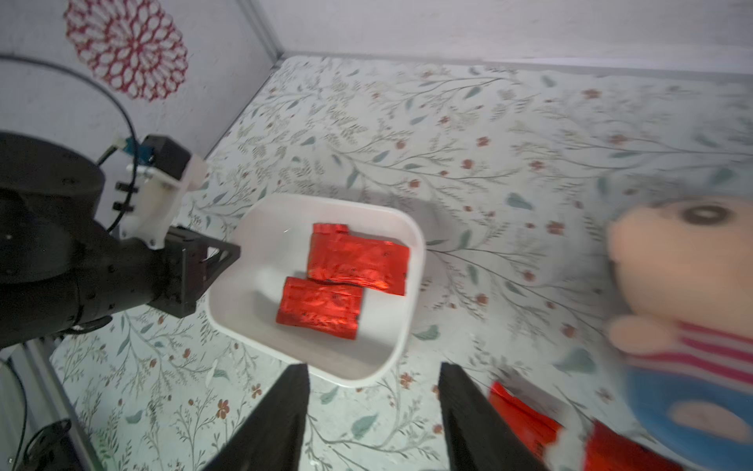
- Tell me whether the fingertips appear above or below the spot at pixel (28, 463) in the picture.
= above
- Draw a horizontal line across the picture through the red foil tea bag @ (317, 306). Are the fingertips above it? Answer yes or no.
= no
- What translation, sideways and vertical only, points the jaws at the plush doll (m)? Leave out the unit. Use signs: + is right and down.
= 0.20, 0.00
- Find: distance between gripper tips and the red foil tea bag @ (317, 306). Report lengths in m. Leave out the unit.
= 0.23
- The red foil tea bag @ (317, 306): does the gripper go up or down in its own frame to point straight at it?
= down
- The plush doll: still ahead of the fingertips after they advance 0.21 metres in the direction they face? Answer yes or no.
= no
